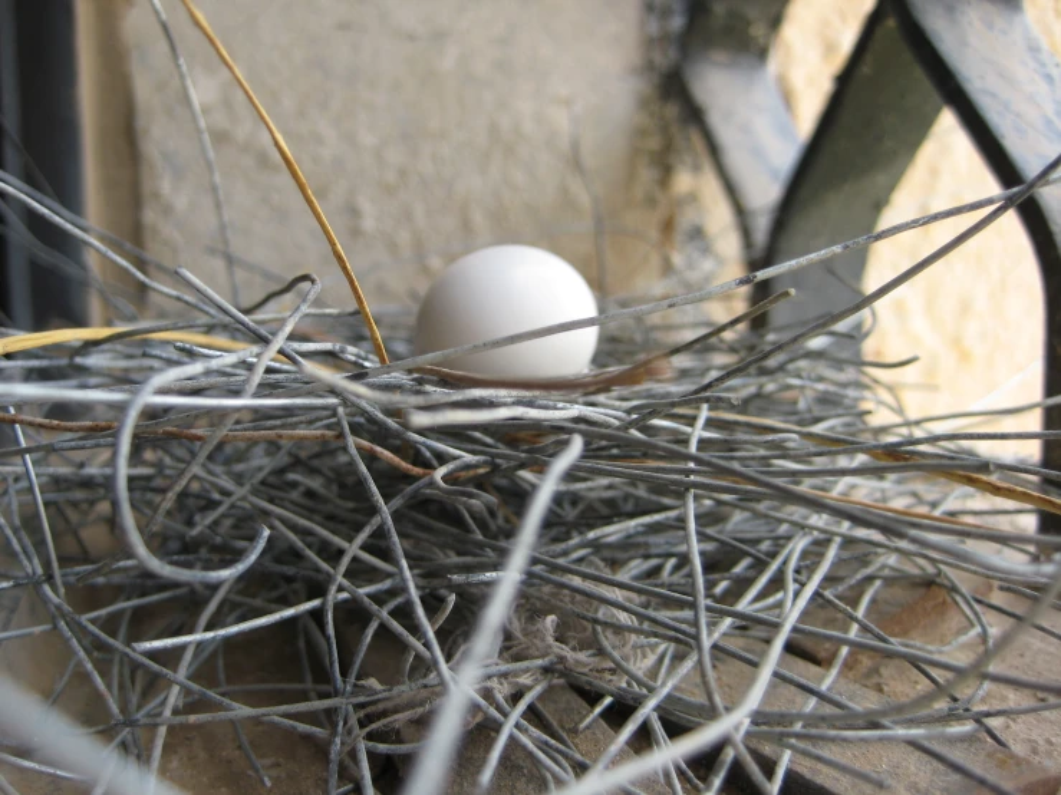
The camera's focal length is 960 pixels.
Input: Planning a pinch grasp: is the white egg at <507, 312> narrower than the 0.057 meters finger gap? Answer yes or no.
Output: Yes
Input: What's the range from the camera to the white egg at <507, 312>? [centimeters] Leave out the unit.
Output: 17.8
